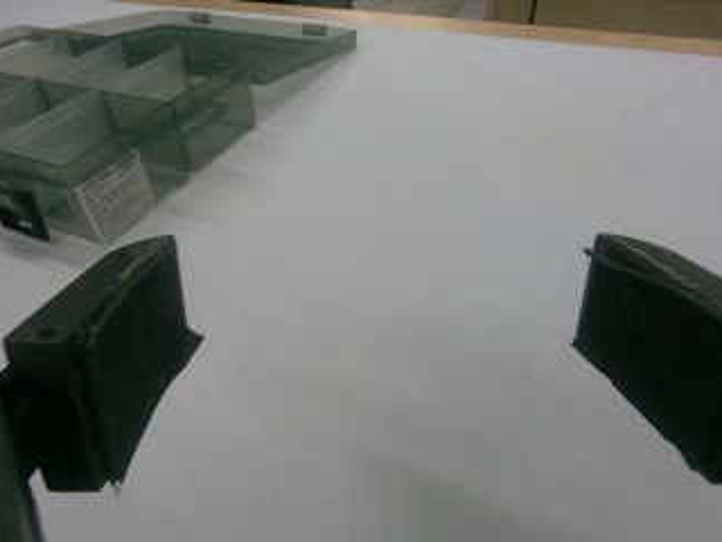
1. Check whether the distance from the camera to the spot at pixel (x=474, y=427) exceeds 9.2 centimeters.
Yes.
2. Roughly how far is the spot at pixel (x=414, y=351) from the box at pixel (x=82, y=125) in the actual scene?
19.8 centimeters.
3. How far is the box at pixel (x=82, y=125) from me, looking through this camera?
23.8 centimeters.
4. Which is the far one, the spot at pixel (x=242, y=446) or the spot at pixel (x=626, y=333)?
The spot at pixel (x=242, y=446).
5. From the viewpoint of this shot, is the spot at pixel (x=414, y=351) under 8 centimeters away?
No.
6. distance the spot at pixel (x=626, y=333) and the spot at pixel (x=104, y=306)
8.7 centimeters.
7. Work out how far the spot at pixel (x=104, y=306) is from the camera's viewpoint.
7.0 centimeters.
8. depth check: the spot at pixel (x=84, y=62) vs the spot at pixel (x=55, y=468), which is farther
The spot at pixel (x=84, y=62).
